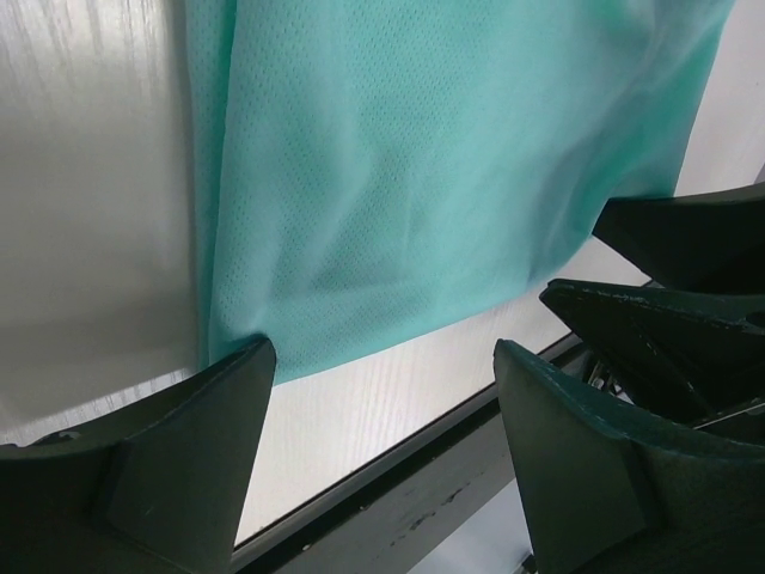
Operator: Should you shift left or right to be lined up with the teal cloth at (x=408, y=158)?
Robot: right
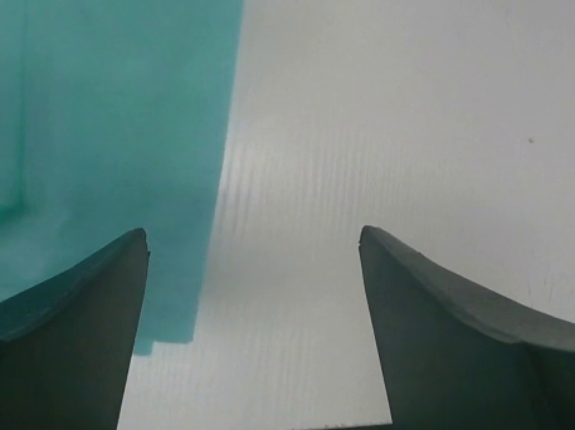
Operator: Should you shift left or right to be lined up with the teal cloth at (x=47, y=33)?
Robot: left
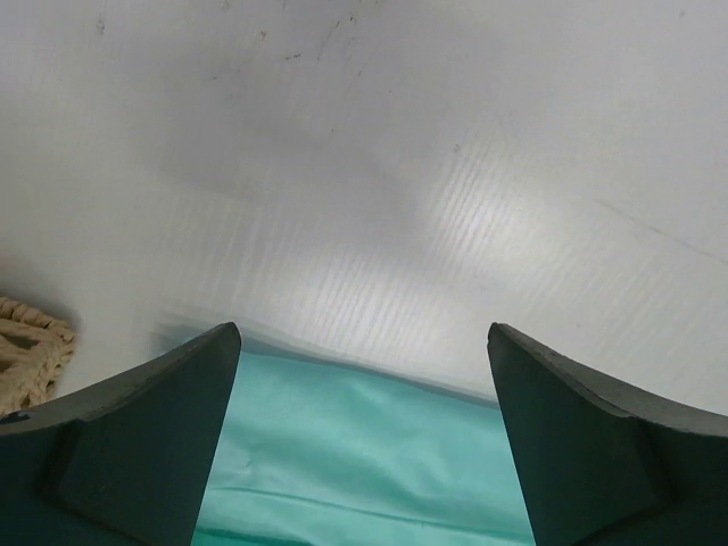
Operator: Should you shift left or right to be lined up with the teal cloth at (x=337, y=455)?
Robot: left
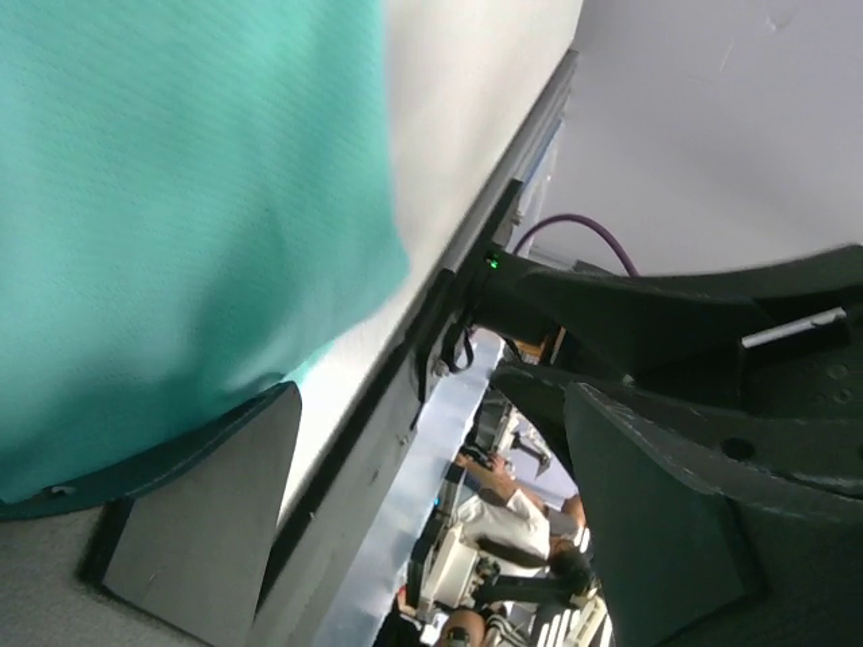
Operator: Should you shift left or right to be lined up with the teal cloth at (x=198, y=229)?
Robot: left
